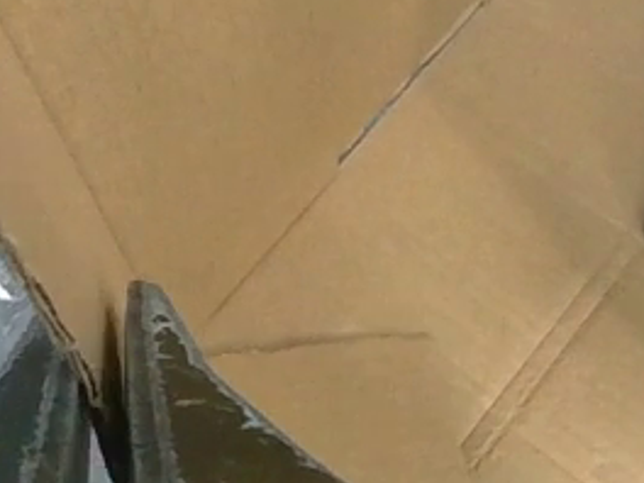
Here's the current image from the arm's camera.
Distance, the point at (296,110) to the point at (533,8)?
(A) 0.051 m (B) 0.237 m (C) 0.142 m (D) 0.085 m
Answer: (D) 0.085 m
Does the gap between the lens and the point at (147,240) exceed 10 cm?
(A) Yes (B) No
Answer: (A) Yes
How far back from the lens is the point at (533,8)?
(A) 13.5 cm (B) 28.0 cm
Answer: (B) 28.0 cm
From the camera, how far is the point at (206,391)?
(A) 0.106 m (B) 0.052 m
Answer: (A) 0.106 m
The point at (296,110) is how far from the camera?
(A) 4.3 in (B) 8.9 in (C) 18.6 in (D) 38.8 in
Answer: (B) 8.9 in
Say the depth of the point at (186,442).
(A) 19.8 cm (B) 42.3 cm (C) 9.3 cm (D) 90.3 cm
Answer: (C) 9.3 cm
